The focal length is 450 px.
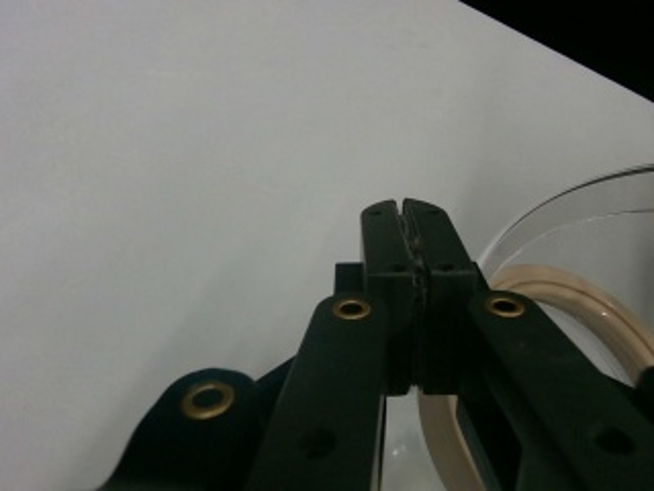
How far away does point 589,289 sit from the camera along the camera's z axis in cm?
13.2

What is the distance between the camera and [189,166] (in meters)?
0.240

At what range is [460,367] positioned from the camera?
81 mm

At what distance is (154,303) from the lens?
196 millimetres

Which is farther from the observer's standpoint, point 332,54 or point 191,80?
point 332,54

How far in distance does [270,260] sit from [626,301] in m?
0.220

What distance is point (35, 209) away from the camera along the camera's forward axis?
20.7cm

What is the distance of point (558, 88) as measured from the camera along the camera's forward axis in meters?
0.380

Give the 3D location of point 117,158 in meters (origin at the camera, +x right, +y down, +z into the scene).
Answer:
(-0.104, -0.044, 0.232)

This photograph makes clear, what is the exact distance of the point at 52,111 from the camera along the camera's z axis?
0.782ft

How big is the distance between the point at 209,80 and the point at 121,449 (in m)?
0.208

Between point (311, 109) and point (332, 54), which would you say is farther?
point (332, 54)

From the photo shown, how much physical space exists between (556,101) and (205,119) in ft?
0.967

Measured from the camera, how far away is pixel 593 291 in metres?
0.132

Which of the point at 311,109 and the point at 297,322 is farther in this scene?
the point at 311,109

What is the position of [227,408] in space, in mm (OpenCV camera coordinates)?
(-13, 21, 58)

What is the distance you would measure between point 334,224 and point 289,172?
0.040m

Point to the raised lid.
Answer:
(648, 201)
